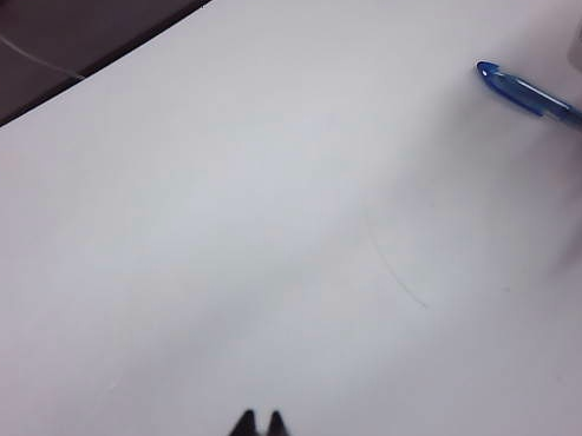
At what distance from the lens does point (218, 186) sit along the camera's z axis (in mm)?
333

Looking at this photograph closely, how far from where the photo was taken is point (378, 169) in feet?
1.111

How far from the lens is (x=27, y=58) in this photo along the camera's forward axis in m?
0.844

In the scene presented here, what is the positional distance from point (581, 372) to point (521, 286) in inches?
2.45

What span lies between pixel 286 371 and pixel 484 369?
11.9cm

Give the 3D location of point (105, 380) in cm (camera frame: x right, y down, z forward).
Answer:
(-10.5, 9.2, 31.1)

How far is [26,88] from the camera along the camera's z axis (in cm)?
90.6

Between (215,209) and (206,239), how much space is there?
0.065 feet

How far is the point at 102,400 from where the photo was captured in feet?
1.014

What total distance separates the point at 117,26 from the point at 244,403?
77.2 centimetres

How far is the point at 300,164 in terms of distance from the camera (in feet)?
1.106

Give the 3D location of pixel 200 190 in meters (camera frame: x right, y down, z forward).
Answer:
(-0.056, -0.017, 0.332)

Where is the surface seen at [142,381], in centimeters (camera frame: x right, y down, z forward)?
(-8.5, 9.4, 31.2)

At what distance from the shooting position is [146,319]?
12.51 inches

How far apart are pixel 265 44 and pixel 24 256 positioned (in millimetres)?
195

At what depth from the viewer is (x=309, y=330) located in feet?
1.050

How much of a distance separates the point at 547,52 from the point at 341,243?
19.3 cm

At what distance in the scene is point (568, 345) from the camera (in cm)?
32.4
